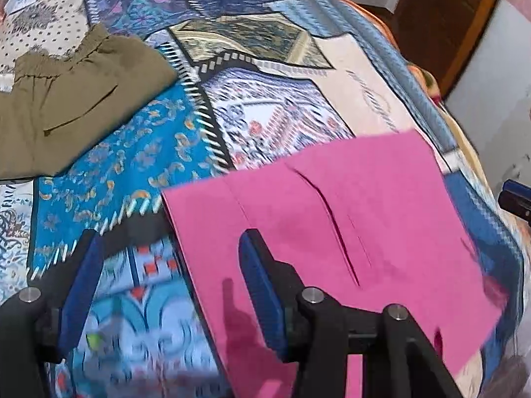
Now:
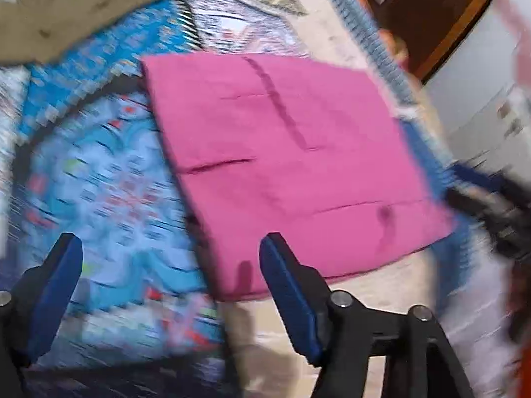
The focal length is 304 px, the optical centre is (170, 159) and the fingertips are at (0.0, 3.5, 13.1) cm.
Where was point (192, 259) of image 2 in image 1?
out of view
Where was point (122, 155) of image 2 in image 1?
[148, 335]
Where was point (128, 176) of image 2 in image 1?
[158, 358]
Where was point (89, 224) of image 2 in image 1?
out of view
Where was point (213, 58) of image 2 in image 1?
[247, 177]
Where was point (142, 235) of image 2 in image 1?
out of view
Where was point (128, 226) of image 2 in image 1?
out of view
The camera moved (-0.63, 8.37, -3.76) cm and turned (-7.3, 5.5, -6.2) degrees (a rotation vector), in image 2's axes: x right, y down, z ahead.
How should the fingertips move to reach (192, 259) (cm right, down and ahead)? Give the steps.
Match in image 1: out of view, so can't triangulate
Estimated depth ≈ 16.4 cm
Right of the camera ≈ 1.2 cm
Down from the camera ≈ 5.6 cm
Offset = (right, down, depth) - fingertips = (1.2, 5.6, 16.4) - (0.0, 3.5, 13.1) = (1.2, 2.1, 3.3) cm
Is that point where the fingertips would close? no
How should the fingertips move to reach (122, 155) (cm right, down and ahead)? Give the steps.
Match in image 1: (148, 335)
Lens distortion: too large to triangulate
Estimated depth ≈ 21.1 cm
Right of the camera = (x - centre x) * depth / focal length = (122 - 170) * 21.1 / 304 = -3.3 cm
Down from the camera = (y - centre y) * depth / focal length = (155 - 159) * 21.1 / 304 = -0.3 cm
Offset = (right, down, depth) - fingertips = (-3.3, -0.3, 21.1) - (0.0, 3.5, 13.1) = (-3.3, -3.8, 8.0) cm
Is that point where the fingertips would close? no
